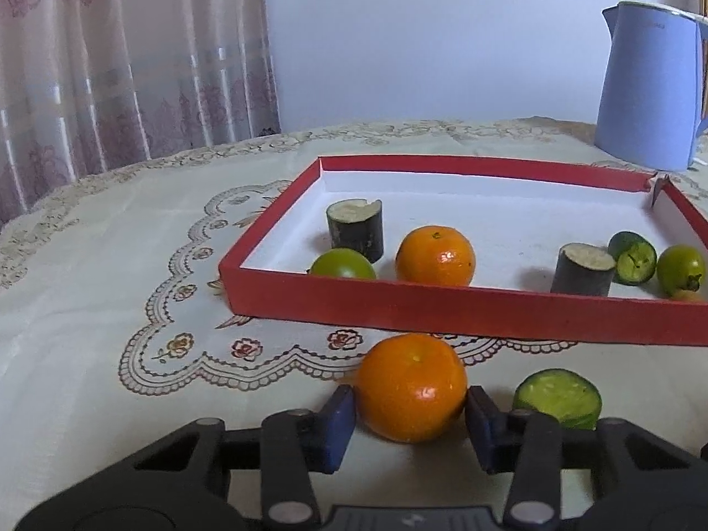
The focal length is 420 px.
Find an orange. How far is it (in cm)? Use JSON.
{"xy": [412, 376], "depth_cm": 14.1}
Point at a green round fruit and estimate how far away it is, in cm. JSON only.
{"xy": [341, 261], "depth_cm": 21.1}
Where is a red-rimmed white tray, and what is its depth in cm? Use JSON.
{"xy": [517, 211], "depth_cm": 32.6}
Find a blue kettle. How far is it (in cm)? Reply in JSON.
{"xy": [652, 119], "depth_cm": 44.1}
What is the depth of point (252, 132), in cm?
116.3
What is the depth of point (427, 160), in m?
0.34
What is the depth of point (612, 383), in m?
0.18
